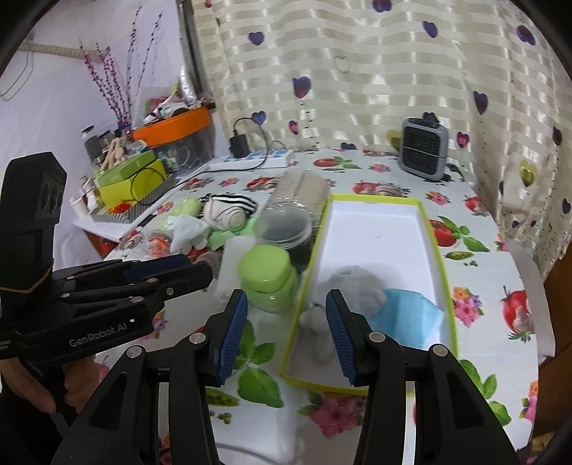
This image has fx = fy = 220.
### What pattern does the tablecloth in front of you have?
It is white with a print of red fruit, pink flowers and green leaves.

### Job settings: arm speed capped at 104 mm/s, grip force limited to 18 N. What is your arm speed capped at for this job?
104 mm/s

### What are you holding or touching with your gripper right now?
Nothing; the black fingers are open and empty.

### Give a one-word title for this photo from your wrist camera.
Tabletop

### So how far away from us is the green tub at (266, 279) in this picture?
20.0 centimetres or so.

